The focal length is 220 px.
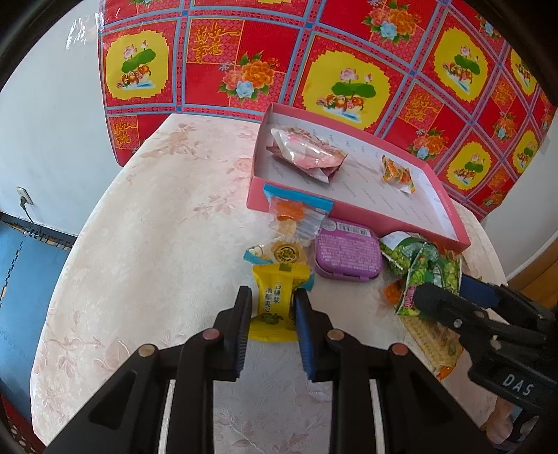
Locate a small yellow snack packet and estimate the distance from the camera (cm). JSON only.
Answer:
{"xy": [276, 288], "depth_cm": 11.4}

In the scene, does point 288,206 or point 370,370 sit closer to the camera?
point 370,370

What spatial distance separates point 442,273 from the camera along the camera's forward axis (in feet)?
0.375

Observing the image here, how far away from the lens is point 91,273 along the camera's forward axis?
0.345 feet

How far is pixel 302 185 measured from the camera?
0.660 feet

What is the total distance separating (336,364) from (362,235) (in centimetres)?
11.6

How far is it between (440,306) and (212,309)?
0.138 metres

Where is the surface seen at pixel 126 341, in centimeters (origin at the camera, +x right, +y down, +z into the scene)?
(-8.3, 5.9, 9.2)

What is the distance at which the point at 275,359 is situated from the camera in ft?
0.364

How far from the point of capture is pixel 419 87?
0.184 meters

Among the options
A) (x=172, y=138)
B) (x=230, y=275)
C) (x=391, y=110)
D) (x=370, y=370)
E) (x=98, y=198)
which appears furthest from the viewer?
(x=98, y=198)

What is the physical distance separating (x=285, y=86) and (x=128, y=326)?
29.4 cm

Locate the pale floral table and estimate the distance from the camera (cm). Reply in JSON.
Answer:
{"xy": [157, 227], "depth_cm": 14.1}

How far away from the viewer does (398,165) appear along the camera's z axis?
0.244 m

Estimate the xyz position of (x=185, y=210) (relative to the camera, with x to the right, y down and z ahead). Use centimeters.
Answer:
(-6.6, -2.2, 15.6)

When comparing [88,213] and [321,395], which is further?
[88,213]

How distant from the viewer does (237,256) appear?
145 mm

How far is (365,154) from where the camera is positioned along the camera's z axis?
28.1cm

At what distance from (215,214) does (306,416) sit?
0.510 feet
